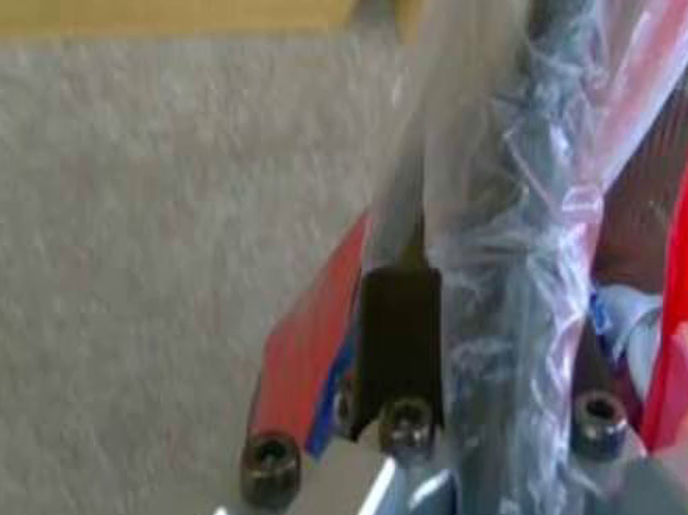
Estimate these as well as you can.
The spot at (136, 219) or the spot at (268, 67): which one is farther away from the camera? The spot at (268, 67) is the farther one.
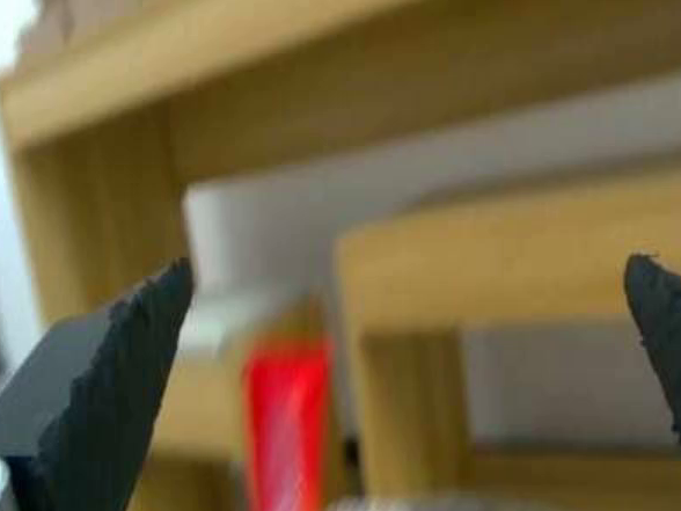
The spot at (396, 159) or the spot at (285, 314): which one is farther away from the camera? The spot at (396, 159) is the farther one.
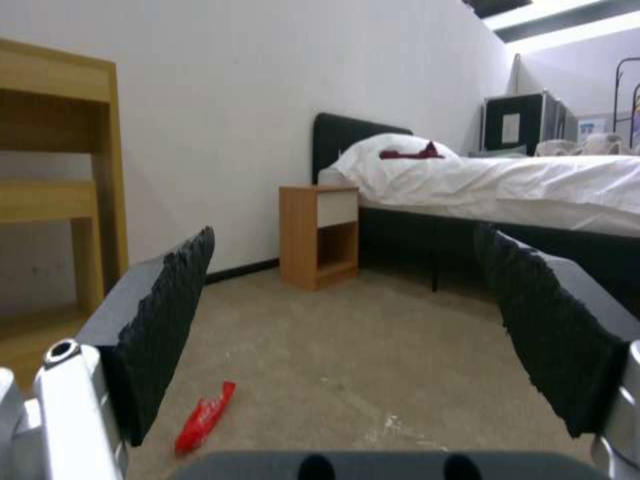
The spot at (325, 157) or the spot at (559, 168): which one is farther away from the camera? The spot at (325, 157) is the farther one.
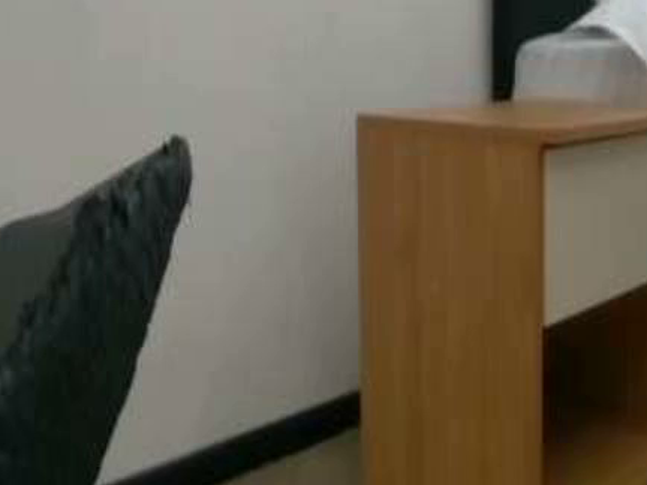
The spot at (523, 214) or the spot at (301, 270): which one is farther away from the camera? The spot at (301, 270) is the farther one.
